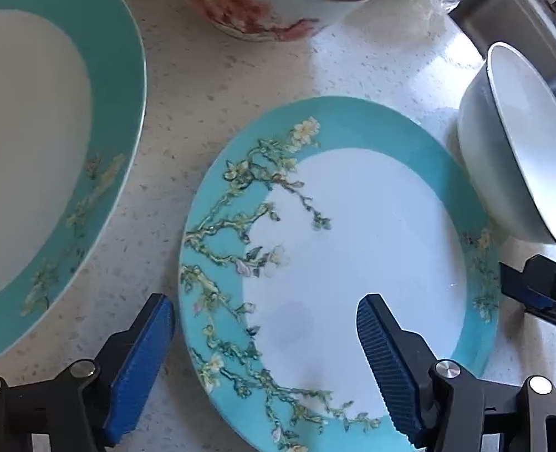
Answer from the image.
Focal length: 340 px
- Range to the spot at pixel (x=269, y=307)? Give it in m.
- That's 0.158 m.
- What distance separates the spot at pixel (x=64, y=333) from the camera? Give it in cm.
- About 12.5 cm from the camera.
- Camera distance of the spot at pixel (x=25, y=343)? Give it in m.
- Its depth is about 0.117 m.
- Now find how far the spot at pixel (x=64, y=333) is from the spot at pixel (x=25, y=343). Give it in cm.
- ~2.2 cm
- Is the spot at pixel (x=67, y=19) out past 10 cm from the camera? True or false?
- true
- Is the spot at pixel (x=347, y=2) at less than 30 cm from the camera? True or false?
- true
